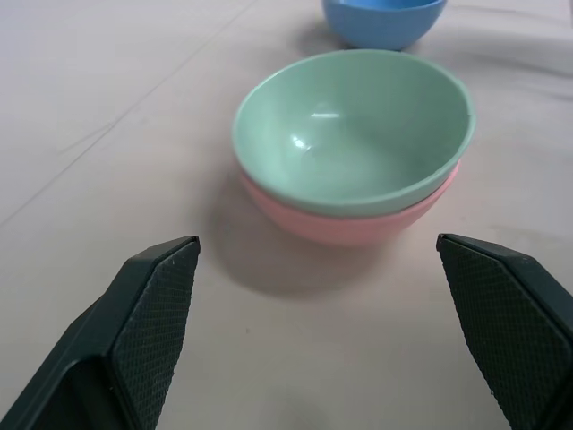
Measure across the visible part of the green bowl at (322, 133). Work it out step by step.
Physical size ≈ 13.2 cm
Endpoints: (233, 133), (472, 133)
Size in pixels = 472 - 233 = 239 px
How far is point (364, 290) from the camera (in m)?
0.198
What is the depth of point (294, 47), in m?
0.380
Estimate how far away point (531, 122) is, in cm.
27.6
